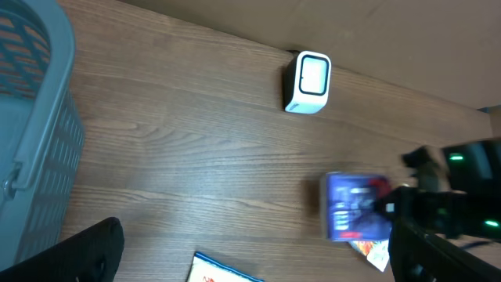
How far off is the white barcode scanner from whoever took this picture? 0.555 m
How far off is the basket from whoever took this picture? 0.201 m
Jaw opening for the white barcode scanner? 0.105 m
